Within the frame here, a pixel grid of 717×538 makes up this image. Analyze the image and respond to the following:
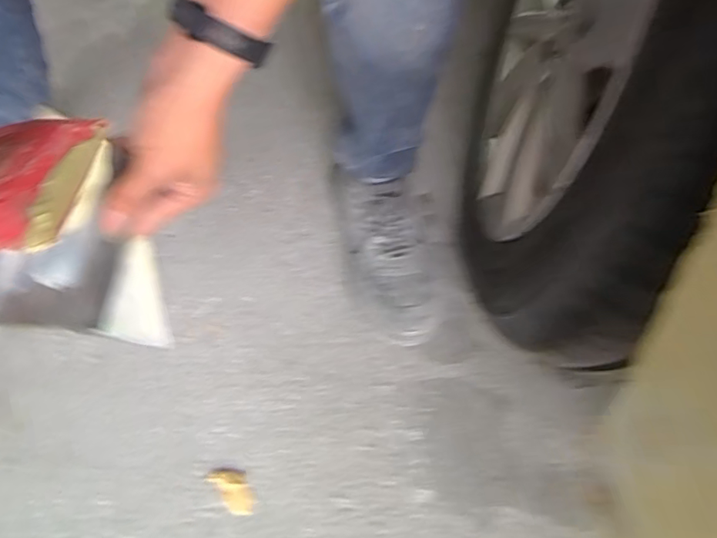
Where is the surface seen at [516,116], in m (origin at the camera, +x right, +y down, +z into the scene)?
(0.162, -0.163, 0.565)

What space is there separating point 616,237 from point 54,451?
0.561 metres

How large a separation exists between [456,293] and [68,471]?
0.477m

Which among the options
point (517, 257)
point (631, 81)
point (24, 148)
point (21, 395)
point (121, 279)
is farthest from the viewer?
point (21, 395)

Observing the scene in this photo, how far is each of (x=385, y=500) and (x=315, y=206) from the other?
363mm

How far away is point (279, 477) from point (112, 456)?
0.178m

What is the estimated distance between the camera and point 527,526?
0.581 meters

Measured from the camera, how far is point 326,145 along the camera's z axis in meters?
0.753

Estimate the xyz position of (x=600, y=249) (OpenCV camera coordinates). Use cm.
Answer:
(13.9, -1.4, 33.5)

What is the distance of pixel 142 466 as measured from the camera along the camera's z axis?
54.8cm

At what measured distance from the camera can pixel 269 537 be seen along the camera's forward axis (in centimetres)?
54.3

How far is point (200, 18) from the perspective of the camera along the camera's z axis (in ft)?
0.911

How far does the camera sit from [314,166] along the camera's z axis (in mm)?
746

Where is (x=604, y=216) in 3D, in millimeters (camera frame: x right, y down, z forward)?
(141, -34, 332)

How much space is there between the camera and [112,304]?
1.168 ft

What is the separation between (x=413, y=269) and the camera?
0.635 m

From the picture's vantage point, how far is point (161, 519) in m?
0.529

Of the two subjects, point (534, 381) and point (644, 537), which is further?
point (534, 381)

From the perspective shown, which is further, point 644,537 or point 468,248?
point 468,248

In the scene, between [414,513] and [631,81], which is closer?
[631,81]

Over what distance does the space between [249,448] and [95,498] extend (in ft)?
0.535

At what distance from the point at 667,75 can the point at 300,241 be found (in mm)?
476

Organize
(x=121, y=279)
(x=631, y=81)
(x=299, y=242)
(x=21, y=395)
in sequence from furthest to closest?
1. (x=299, y=242)
2. (x=21, y=395)
3. (x=121, y=279)
4. (x=631, y=81)
